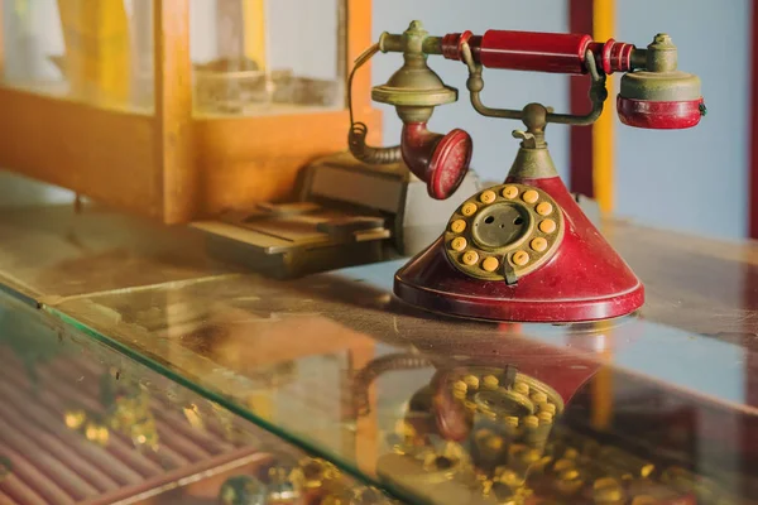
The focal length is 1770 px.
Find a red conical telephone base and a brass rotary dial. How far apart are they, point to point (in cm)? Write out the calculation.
Red conical telephone base: pixel (536, 291), depth ≈ 120.6 cm
Brass rotary dial: pixel (504, 232), depth ≈ 123.3 cm
Difference across the image ≈ 4.4 cm
Depth difference = 123.3 − 120.6 = 2.7 cm
Straight-line distance = √(difference across the image² + depth difference²) = √(4.4² + 2.7²) = 5.2 cm
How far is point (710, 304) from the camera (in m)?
1.27
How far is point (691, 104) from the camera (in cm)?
117.1
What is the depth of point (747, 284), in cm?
133.1
